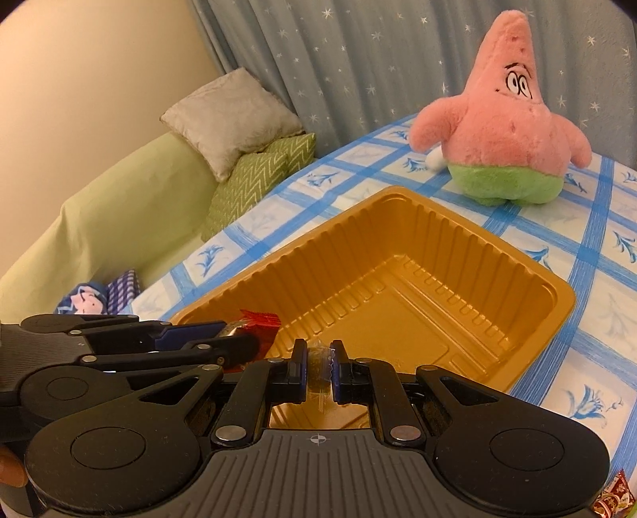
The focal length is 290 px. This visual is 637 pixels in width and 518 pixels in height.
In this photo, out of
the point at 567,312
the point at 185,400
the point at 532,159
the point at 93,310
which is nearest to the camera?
the point at 185,400

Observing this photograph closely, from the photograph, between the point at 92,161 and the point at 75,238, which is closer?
the point at 75,238

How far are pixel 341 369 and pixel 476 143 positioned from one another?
0.922 ft

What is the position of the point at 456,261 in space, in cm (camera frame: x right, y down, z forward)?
(12.2, -1.3, 24.4)

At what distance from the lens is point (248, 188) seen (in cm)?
89.8

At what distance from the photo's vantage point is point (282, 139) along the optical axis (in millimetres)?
1028

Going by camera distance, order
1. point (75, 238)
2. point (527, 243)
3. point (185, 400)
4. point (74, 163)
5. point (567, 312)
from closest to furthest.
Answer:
point (185, 400), point (567, 312), point (527, 243), point (75, 238), point (74, 163)

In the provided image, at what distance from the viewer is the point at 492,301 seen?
21.7 cm

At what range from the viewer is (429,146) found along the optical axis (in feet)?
0.989

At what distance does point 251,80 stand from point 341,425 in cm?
130.9

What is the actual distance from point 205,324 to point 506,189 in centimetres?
32.1

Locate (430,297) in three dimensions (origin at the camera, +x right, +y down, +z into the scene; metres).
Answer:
(0.105, 0.020, 0.262)

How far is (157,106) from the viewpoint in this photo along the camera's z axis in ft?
3.557

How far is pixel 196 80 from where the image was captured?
1142mm

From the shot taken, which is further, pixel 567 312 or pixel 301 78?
pixel 301 78

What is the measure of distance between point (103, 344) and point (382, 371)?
0.490ft

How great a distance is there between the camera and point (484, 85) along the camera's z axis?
23.9 centimetres

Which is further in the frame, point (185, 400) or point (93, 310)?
point (93, 310)

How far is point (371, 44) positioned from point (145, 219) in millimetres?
998

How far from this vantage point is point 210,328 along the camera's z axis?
7.55 inches

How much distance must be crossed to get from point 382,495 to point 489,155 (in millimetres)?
316

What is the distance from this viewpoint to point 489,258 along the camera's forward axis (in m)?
0.208

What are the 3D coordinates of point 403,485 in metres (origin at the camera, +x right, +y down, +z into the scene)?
(0.015, 0.037, 0.042)
